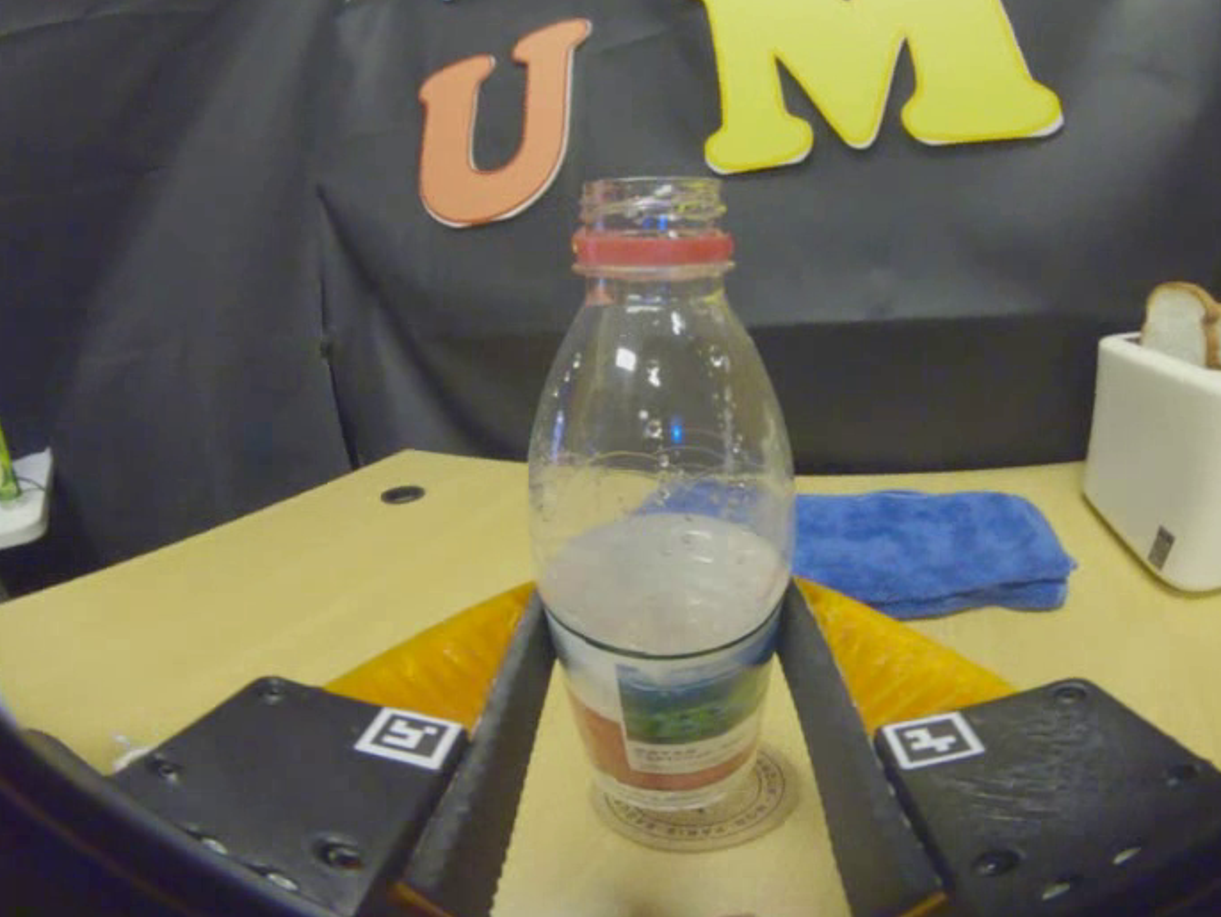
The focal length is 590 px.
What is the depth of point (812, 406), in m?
0.625
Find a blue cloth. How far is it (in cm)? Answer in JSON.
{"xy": [912, 551], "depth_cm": 36.8}
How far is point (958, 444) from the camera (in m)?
0.562
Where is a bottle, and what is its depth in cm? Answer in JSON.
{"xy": [659, 440], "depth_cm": 10.4}
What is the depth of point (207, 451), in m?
0.756
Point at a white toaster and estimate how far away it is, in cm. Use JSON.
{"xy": [1164, 417], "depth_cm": 28.7}
